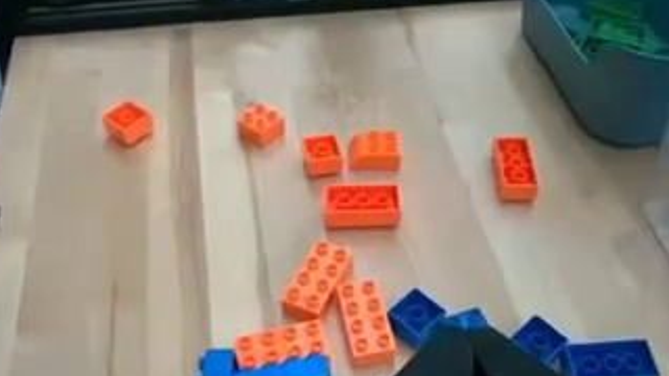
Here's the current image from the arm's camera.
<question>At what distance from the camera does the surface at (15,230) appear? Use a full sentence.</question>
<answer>The camera is separated from the surface at (15,230) by 58.7 cm.</answer>
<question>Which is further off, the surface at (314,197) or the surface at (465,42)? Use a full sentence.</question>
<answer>Between the surface at (314,197) and the surface at (465,42), the more distant from the lens is the surface at (465,42).</answer>
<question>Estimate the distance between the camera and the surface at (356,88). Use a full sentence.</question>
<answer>The surface at (356,88) lies at roughly 71.3 cm from the camera.</answer>
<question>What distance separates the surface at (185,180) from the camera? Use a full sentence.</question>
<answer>The estimated depth of the surface at (185,180) from the camera is 62.4 cm.</answer>
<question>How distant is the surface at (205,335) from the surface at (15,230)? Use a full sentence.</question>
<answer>The real-world distance between the surface at (15,230) and the surface at (205,335) is approximately 19.5 cm.</answer>
